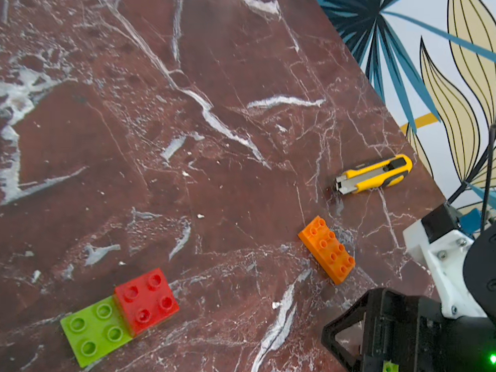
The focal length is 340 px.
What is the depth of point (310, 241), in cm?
34.5
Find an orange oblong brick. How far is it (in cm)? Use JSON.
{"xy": [333, 258], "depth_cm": 34.6}
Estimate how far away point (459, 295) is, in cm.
25.4
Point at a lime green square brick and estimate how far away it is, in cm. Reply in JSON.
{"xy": [96, 330], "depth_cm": 22.1}
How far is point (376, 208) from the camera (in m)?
0.433
